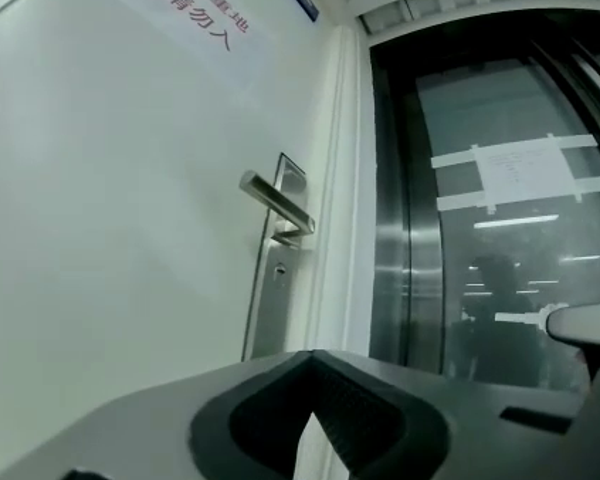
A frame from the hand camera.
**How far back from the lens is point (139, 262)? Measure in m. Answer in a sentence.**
Point (139, 262) appears at a camera distance of 0.18m.

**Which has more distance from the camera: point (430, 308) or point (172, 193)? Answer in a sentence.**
Depth comparison of point (172, 193) and point (430, 308): the farther is point (430, 308).

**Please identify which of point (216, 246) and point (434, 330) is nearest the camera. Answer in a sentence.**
Of point (216, 246) and point (434, 330), the lower depth value goes to point (216, 246).

